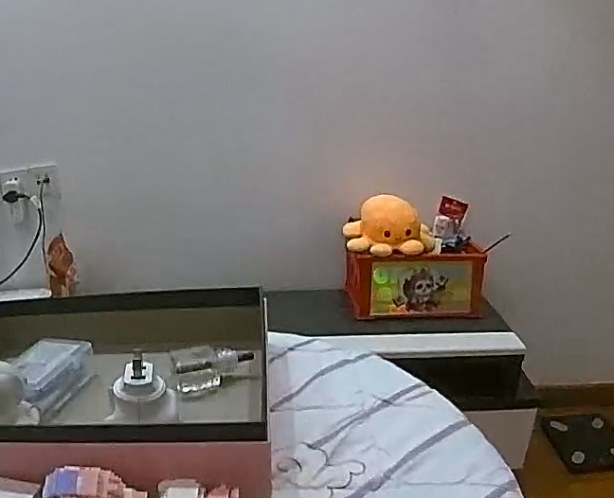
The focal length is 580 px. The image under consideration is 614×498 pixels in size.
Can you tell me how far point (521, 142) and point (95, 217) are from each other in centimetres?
117.1

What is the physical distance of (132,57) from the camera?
4.499 ft

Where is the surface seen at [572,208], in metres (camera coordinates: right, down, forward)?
(0.786, -0.151, 1.592)

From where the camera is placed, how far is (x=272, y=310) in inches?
56.63

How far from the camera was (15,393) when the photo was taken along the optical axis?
0.379 m

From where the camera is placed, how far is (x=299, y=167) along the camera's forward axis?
4.898ft

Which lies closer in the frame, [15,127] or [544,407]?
[15,127]

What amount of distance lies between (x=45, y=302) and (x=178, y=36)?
1014 millimetres

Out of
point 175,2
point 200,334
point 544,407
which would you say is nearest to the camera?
point 200,334

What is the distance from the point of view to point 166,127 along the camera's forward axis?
4.689ft

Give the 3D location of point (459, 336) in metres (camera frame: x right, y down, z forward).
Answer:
(0.353, 0.182, 1.302)

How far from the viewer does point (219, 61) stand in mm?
1400

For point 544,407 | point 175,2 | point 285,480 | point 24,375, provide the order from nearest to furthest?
point 285,480, point 24,375, point 175,2, point 544,407

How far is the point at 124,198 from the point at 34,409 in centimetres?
112.4

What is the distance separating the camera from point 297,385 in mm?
490

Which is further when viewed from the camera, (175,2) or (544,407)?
(544,407)

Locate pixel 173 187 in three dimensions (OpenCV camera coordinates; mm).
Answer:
(-333, -160, 1471)

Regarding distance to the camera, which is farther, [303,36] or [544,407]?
[544,407]

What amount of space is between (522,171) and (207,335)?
1.257 meters

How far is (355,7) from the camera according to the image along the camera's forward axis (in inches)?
54.92

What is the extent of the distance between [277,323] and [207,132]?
50.7cm

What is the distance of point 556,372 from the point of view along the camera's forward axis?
68.03 inches

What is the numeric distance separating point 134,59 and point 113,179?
32.1cm
